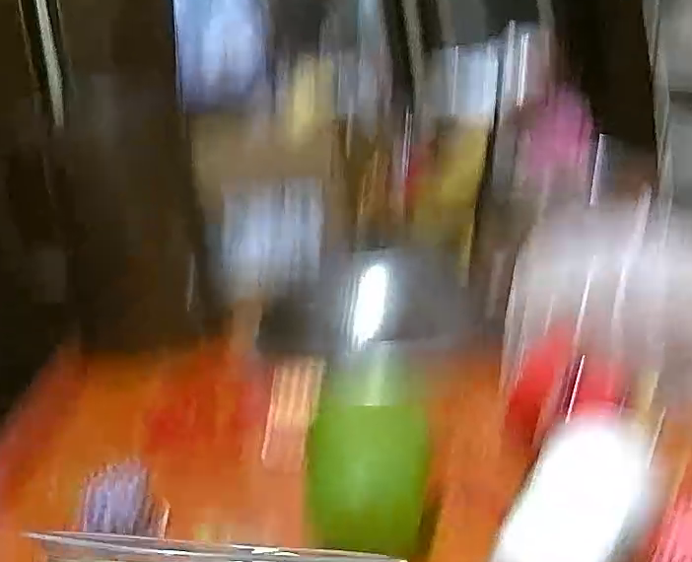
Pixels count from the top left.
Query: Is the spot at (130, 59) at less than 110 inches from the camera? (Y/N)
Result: Y.
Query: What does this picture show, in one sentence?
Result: A very blurry view of assorted colourful items on an orange-red surface against a dark, cluttered background.
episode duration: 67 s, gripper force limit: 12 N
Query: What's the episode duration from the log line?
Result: The episode duration is 67 s.
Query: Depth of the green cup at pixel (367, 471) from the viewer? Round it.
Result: Roughly 13 inches.
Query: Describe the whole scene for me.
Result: The frame is heavily motion-blurred and shows a cluttered orange-red surface with a rounded green object near the front and a shiny dark grey shape just behind it. On the right there's a bright white object with red and pale shapes behind it. The background is dark, with blurry patches of blue, yellow and pink.
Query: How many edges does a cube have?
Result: A cube has 12 edges.
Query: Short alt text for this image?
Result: Motion-blurred clutter on an orange surface
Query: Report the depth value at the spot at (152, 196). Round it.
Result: Maybe 25 inches.
